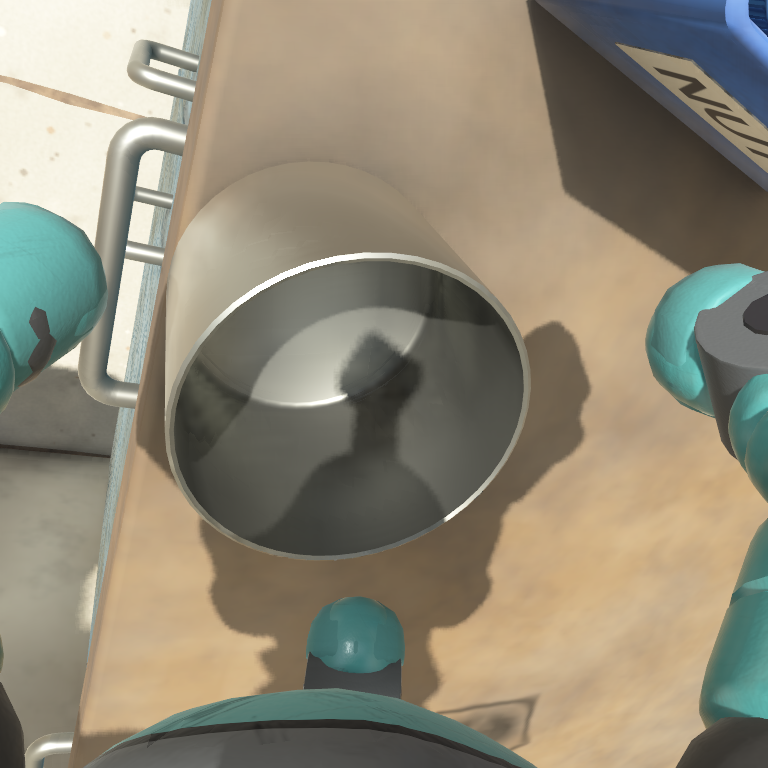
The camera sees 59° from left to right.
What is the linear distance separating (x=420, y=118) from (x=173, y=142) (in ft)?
0.436

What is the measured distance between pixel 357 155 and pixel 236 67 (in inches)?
1.32

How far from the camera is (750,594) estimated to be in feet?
0.221

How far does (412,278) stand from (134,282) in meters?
0.952

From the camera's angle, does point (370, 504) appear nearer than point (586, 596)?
Yes

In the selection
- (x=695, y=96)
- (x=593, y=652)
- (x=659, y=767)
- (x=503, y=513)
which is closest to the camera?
(x=695, y=96)

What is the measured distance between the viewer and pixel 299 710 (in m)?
0.034

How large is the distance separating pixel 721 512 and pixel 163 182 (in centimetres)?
66.0

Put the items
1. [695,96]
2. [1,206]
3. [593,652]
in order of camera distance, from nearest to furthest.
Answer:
[1,206] → [695,96] → [593,652]

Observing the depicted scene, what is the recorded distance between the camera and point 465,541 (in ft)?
0.820

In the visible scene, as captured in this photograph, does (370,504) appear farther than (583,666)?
No

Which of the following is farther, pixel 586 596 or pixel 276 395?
pixel 586 596

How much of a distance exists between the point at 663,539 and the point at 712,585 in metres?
0.052

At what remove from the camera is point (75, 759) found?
0.866 ft

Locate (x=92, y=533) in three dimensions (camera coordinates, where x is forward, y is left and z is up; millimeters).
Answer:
(1041, 446, -229)

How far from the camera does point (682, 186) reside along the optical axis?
0.632 ft

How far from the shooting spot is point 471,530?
0.248 metres

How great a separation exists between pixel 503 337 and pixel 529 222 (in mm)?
59

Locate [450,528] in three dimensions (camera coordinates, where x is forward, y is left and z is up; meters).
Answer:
(0.244, -0.024, -0.052)

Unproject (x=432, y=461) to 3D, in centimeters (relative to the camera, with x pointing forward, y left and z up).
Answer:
(16.5, -1.2, -1.9)

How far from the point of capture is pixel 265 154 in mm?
159

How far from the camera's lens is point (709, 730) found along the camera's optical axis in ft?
0.199

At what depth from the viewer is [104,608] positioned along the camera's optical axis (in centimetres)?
22.6
